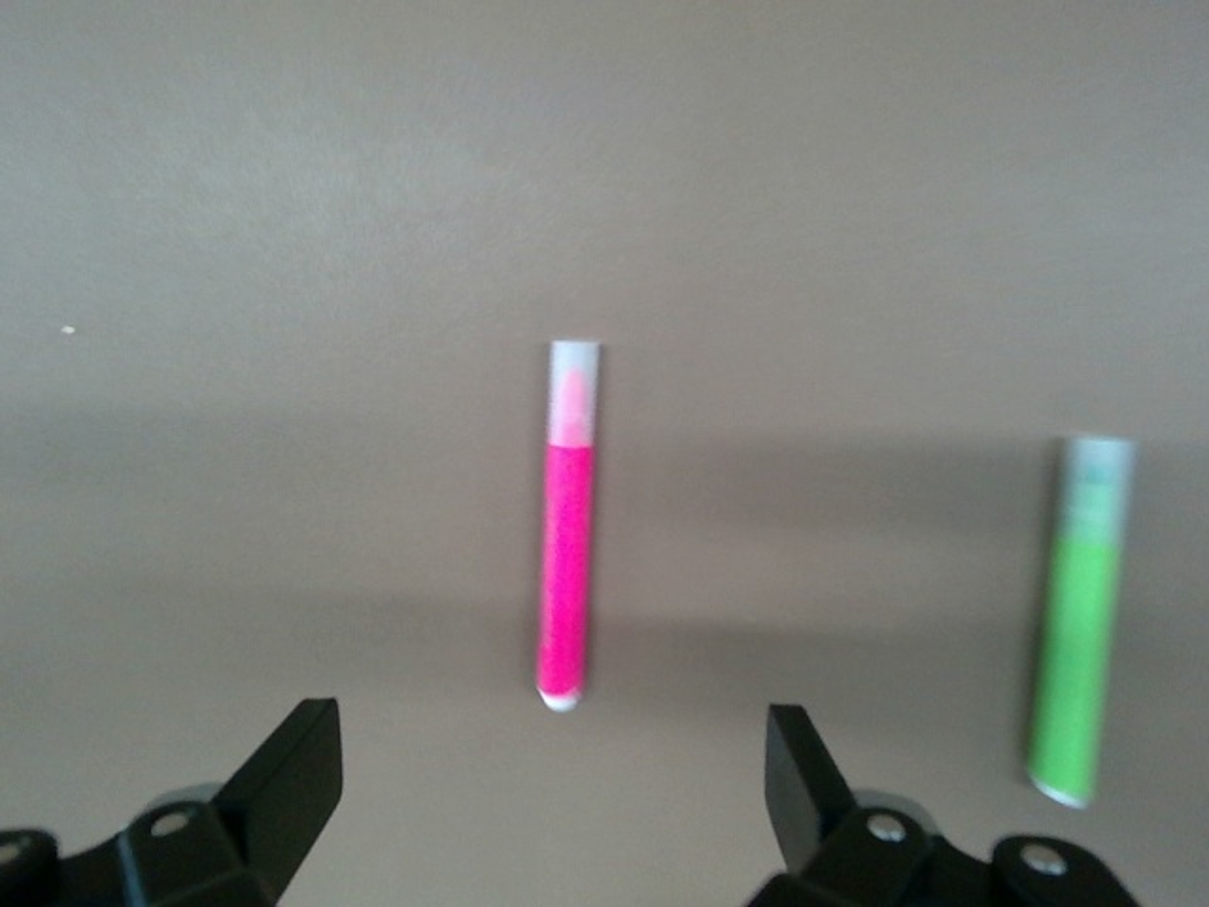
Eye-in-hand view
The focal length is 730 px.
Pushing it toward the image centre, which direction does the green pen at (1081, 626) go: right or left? left
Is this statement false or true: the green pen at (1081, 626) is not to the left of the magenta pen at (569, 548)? true
